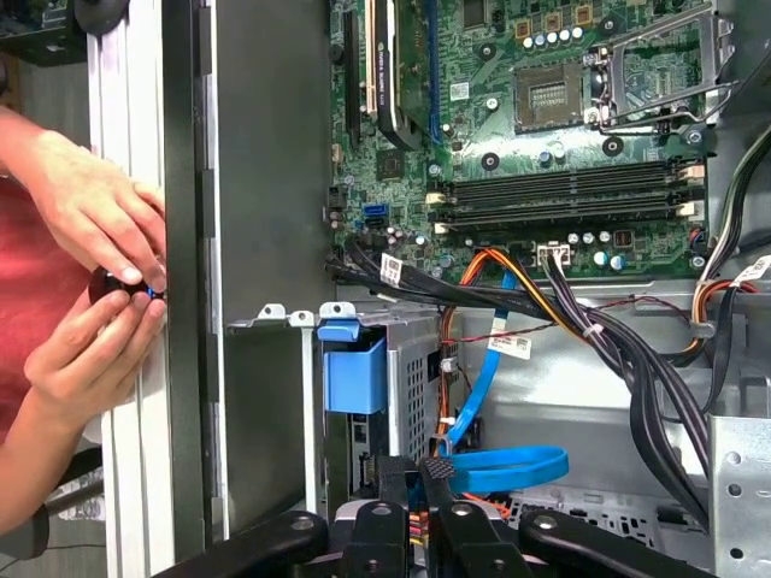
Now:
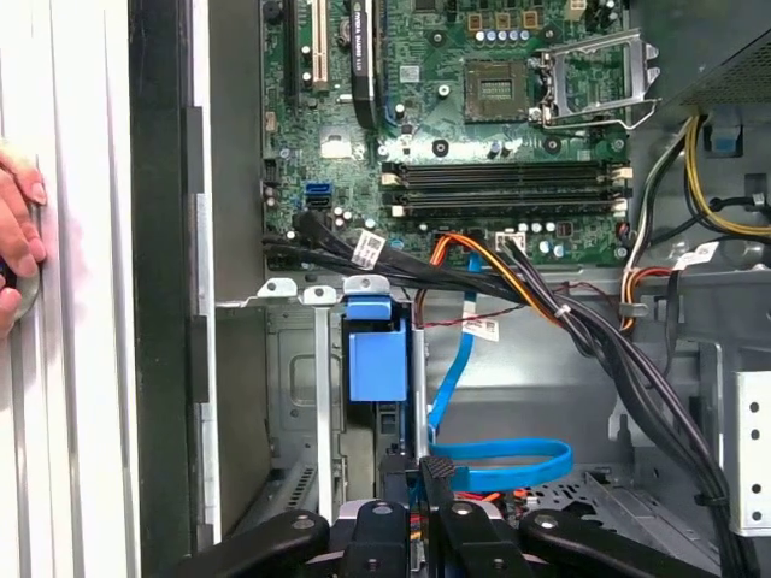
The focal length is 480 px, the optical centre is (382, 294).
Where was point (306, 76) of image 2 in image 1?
[362, 108]
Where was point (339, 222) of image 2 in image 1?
[391, 240]
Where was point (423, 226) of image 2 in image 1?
[468, 242]
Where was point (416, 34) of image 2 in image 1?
[465, 51]
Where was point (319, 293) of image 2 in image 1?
[302, 316]
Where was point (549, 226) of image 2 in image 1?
[603, 237]
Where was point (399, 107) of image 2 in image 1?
[445, 127]
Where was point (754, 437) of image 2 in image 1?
[734, 493]
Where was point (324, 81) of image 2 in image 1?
[376, 111]
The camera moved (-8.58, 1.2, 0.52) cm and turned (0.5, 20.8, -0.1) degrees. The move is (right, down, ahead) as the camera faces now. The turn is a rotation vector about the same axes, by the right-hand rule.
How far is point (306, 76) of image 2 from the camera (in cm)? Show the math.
In image 1: (362, 108)
Lens distortion: small
With the camera's turn undone = (362, 108) rotated by (-0.5, -20.8, 0.1) degrees = (177, 97)
Disparity in x = 177 - 306 = -129 px
Pixels from centre = 177 - 382 = -205 px
Depth = (focal length * move right - pixels from centre * move ahead) / disparity = (480 * (-8.58) - (-205) * 0.52) / (-129) = (-4118.4 - (-106.6)) / (-129) = -4011.8 / (-129) = 31.1 cm
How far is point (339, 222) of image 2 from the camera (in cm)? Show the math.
In image 1: (391, 240)
Lens distortion: small
With the camera's turn undone = (391, 240) rotated by (-0.5, -20.8, 0.1) degrees = (210, 241)
Disparity in x = 210 - 339 = -129 px
Pixels from centre = 210 - 382 = -172 px
Depth = (focal length * move right - pixels from centre * move ahead) / disparity = (480 * (-8.58) - (-172) * 0.52) / (-129) = (-4118.4 - (-89.44)) / (-129) = -4028.96 / (-129) = 31.2 cm
